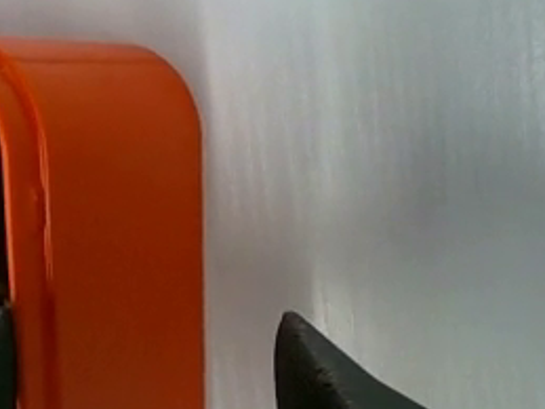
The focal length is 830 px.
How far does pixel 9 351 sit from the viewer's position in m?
0.127

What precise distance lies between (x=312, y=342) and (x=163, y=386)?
0.051 metres

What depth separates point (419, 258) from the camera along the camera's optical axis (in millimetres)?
162

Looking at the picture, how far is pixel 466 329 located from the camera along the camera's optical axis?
0.159 meters

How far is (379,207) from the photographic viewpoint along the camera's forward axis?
164 millimetres

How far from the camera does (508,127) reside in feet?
0.499

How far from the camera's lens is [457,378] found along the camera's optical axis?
16.1 cm

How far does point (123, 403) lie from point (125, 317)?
0.017 m

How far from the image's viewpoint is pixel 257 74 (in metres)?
0.173

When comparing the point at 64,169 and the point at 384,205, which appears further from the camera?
the point at 384,205

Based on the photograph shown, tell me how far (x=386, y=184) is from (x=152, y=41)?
6.2 centimetres

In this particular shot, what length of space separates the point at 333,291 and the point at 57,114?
67mm

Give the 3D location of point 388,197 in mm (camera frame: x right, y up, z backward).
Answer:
(22, 1, -163)

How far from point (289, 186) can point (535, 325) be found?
5.3 centimetres

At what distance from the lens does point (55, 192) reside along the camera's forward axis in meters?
0.135

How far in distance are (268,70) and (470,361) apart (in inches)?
2.73

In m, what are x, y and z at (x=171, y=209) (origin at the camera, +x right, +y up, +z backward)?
(-0.021, -0.001, -0.167)

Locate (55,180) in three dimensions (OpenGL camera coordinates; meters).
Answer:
(-0.036, 0.004, -0.135)

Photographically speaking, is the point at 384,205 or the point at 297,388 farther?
the point at 384,205

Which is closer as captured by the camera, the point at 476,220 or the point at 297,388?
the point at 297,388

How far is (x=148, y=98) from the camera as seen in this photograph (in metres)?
0.163
